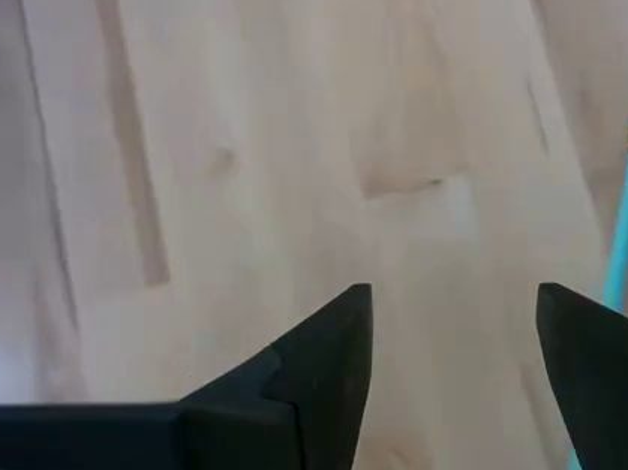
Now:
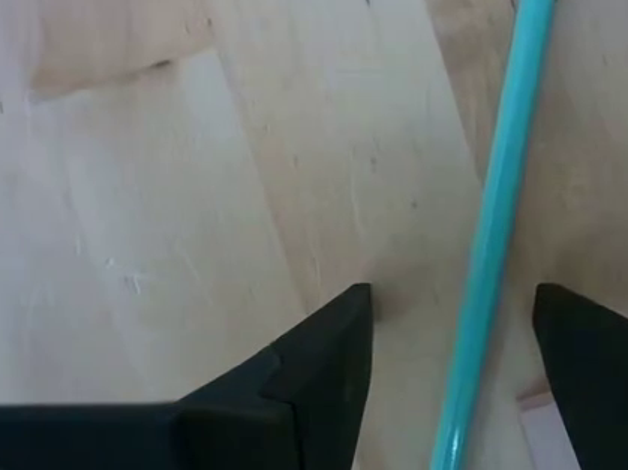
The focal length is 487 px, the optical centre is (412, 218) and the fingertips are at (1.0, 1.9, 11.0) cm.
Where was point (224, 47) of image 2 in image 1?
[471, 175]
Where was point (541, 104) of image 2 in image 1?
out of view
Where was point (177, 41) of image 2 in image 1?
[445, 165]
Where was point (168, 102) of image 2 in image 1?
[440, 209]
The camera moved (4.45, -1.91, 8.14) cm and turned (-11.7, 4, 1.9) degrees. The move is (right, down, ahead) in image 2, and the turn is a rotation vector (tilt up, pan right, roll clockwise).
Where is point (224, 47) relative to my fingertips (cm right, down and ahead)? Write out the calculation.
Match in image 1: (471, 175)
Lens distortion: small
Without the rotation = (471, 175) rotated by (11.7, -4, -1.9) degrees = (435, 71)
Parallax in x = 435 - 224 = 211 px
Pixels from centre = 435 - 412 = 23 px
Depth = (focal length * move right - pixels from centre * move ahead) / parallax = (487 * 4.45 - 23 * 8.14) / 211 = (2167.15 - 187.22) / 211 = 1979.93 / 211 = 9.4 cm
Right of the camera = (x - centre x) * depth / focal length = (224 - 412) * 9.4 / 487 = -3.6 cm
Down from the camera = (y - centre y) * depth / focal length = (47 - 218) * 9.4 / 487 = -3.3 cm
Offset = (right, down, depth) - fingertips = (-3.6, -3.3, 9.4) - (1.0, 1.9, 11.0) = (-4.6, -5.2, -1.6) cm
Would closing now pinch that exact spot? no
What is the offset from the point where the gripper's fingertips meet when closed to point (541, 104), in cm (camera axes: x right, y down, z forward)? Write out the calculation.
Match in image 1: out of view, so can't triangulate
Depth by eye ~ 9.5 cm
Right of the camera = (x - centre x) * depth / focal length = (541 - 412) * 9.5 / 487 = 2.5 cm
Down from the camera = (y - centre y) * depth / focal length = (104 - 218) * 9.5 / 487 = -2.2 cm
Offset = (right, down, depth) - fingertips = (2.5, -2.2, 9.5) - (1.0, 1.9, 11.0) = (1.5, -4.1, -1.5) cm
Would closing now pinch that exact spot? no
